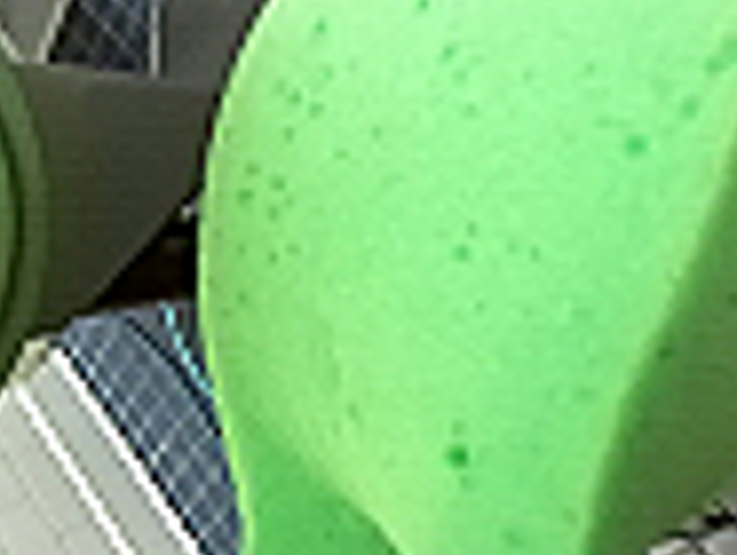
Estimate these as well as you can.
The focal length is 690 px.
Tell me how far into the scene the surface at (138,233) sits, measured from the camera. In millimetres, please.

around 212 mm

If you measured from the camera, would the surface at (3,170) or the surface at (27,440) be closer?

the surface at (3,170)

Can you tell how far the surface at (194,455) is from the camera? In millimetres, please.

around 1116 mm

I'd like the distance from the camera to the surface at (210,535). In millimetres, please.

around 1127 mm

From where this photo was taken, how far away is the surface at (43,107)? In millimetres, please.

around 186 mm

